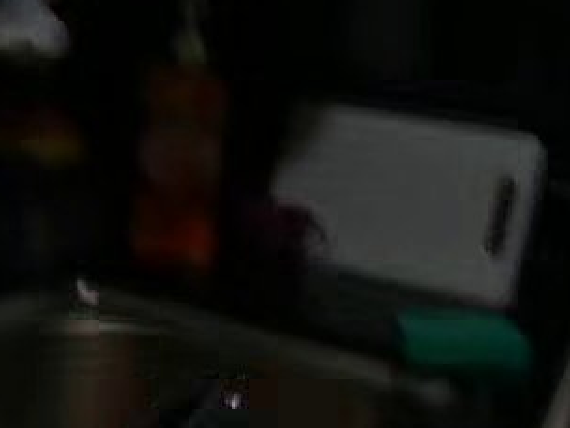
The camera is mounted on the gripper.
measured depth of point (361, 271) (centimeters):
89.9
point (548, 389)-to-point (165, 144) depth gap (centimeters):
22.1
point (550, 171)-point (47, 387) closer to camera:
point (47, 387)
point (501, 210) distance from viewpoint (centimeters):
83.1
point (126, 385) depth (centimeters):
72.0
real distance point (550, 171) to point (548, 389) (centimeters):
32.0
distance between point (361, 271) and point (47, 387) (centimeters):
37.6
